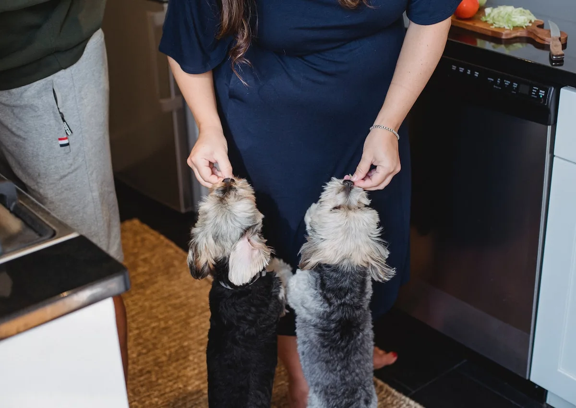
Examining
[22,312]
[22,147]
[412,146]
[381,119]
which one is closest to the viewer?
[22,312]

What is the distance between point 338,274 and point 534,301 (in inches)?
27.9

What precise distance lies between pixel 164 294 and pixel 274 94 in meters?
1.33

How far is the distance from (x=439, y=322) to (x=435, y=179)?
1.69 ft

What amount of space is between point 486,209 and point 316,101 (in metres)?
0.72

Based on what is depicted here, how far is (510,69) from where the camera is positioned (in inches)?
65.3

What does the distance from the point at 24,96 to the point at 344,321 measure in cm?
93

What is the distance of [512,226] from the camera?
1.79 meters

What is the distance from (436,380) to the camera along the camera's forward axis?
6.74 ft

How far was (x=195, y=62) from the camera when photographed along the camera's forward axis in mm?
1385

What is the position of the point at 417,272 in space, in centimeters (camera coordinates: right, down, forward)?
(43, 23, 213)

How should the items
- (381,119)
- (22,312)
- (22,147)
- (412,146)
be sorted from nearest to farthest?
1. (22,312)
2. (381,119)
3. (22,147)
4. (412,146)

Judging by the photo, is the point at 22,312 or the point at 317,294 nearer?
the point at 22,312

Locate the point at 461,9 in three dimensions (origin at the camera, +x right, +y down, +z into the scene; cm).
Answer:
(51, -57, 192)

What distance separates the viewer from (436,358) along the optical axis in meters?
2.15

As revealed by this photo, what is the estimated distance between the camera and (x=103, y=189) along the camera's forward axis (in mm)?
1811

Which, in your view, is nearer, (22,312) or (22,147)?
(22,312)

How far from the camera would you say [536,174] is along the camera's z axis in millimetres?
1676

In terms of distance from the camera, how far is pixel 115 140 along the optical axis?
10.5 ft

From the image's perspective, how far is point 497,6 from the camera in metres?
2.00

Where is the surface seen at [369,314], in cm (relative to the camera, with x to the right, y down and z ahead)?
(19, 26, 152)

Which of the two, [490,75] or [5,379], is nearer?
[5,379]

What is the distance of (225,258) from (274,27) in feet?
1.62
